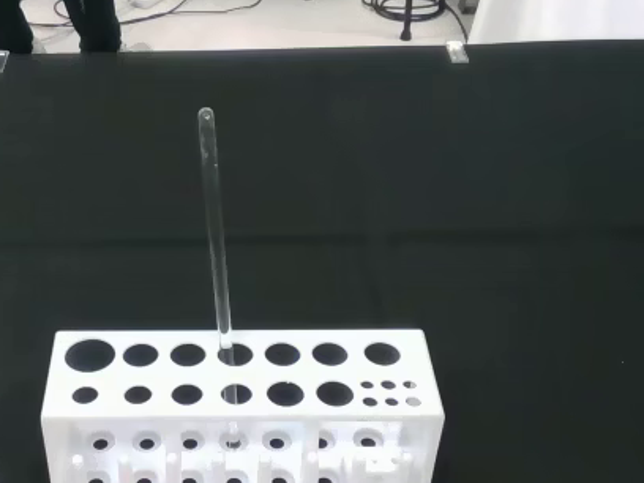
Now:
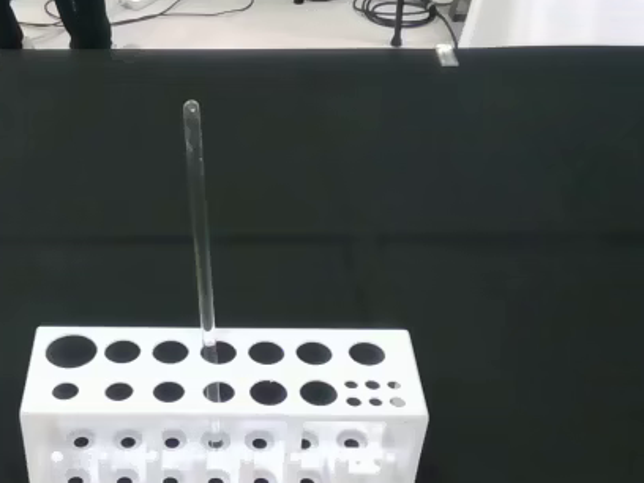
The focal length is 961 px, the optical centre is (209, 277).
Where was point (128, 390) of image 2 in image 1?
[147, 393]
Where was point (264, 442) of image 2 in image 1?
[281, 442]
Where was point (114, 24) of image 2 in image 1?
[123, 23]
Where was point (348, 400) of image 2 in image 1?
[364, 400]
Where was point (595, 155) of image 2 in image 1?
[607, 150]
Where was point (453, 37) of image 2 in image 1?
[463, 30]
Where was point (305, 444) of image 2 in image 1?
[322, 444]
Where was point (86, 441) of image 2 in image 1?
[105, 443]
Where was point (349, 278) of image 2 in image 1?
[363, 277]
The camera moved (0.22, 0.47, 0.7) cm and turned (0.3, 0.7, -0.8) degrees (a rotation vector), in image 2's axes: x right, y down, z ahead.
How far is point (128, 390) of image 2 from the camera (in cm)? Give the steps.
In image 1: (147, 393)
Lens distortion: small
Corrected for the turn = (147, 393) rotated by (-0.3, -0.7, 0.8) degrees = (134, 397)
Parallax in y = 397 - 390 = 7 px, too small to triangulate
Depth by eye ~ 55.3 cm
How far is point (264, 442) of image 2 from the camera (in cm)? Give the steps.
In image 1: (281, 442)
Lens distortion: small
Corrected for the turn = (281, 442) rotated by (-0.3, -0.7, 0.8) degrees = (267, 448)
Parallax in y = 448 - 442 = 6 px, too small to triangulate
Depth by eye ~ 54.6 cm
